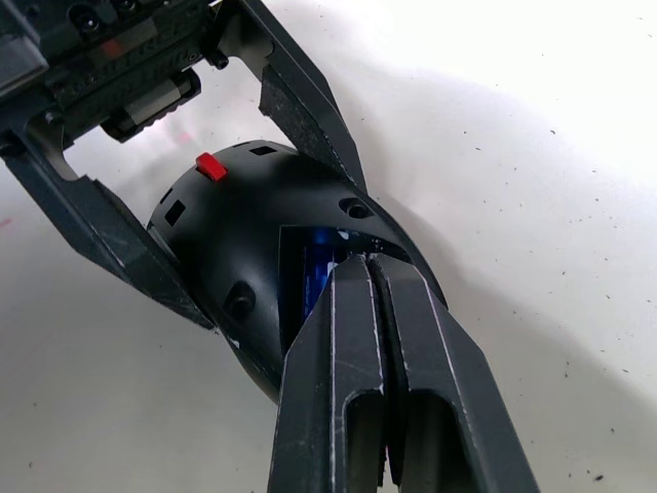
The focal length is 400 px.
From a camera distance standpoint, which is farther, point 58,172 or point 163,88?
point 163,88

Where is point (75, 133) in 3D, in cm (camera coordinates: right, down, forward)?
(-7.6, -3.4, 12.1)

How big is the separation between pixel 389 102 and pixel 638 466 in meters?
0.137

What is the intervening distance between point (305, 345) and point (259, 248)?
4.6cm

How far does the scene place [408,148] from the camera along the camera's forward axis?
0.483 feet

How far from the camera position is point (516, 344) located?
0.351 ft

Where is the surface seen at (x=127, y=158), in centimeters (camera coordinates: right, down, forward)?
(-8.4, -3.6, 16.9)

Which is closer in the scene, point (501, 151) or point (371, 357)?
point (371, 357)

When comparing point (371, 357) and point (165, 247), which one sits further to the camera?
point (165, 247)

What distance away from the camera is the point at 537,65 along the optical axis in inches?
6.32

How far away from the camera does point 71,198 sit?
9.7 cm

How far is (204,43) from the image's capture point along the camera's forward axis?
0.134 m

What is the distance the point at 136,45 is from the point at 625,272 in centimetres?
15.3

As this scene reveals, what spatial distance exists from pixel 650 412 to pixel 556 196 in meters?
0.065

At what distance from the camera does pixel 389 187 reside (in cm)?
13.9

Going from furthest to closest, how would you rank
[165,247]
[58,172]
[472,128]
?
1. [472,128]
2. [165,247]
3. [58,172]

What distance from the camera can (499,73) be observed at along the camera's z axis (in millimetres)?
161

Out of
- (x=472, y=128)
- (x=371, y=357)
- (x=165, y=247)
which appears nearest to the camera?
(x=371, y=357)

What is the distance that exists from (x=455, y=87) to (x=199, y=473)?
15.9 cm

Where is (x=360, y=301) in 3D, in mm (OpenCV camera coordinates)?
(6, 10, 72)

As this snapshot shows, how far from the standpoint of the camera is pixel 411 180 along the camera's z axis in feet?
0.458

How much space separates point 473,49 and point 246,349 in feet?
0.509

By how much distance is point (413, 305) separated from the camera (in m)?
0.070
